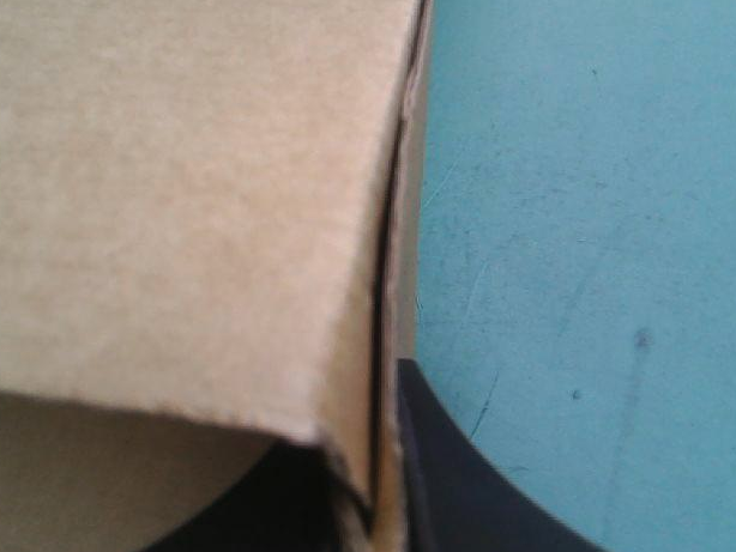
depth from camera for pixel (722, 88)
~0.296m
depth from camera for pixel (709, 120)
~0.289m
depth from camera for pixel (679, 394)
~0.241m
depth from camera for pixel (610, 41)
~0.316m
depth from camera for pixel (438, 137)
~0.306m
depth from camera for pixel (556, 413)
~0.243m
